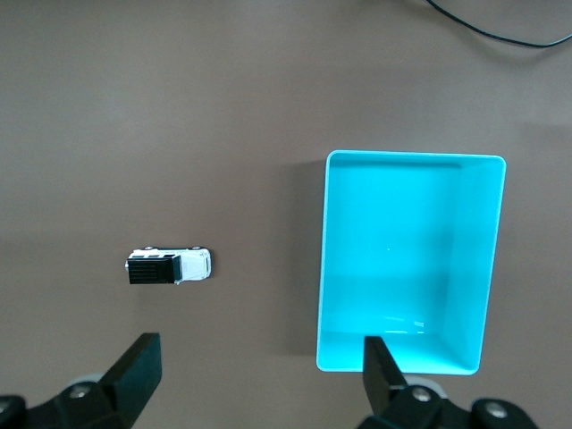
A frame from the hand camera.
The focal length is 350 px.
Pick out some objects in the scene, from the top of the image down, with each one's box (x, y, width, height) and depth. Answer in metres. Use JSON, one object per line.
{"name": "blue plastic bin", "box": [316, 150, 190, 224], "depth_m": 0.580}
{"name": "white toy car", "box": [125, 247, 86, 37], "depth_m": 0.534}

